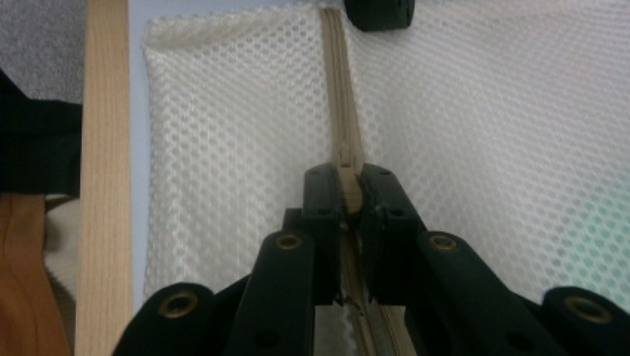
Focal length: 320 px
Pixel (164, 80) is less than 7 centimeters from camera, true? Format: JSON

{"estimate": false}

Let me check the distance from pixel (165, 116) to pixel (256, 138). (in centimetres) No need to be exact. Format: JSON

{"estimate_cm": 3}

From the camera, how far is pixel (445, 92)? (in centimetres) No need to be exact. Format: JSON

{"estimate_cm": 14}

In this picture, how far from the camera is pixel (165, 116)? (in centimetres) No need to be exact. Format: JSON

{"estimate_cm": 12}

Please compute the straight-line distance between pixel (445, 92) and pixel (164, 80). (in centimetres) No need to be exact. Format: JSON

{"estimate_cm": 11}

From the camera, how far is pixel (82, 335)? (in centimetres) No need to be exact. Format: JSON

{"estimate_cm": 11}

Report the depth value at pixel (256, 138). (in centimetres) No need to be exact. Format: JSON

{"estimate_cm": 12}

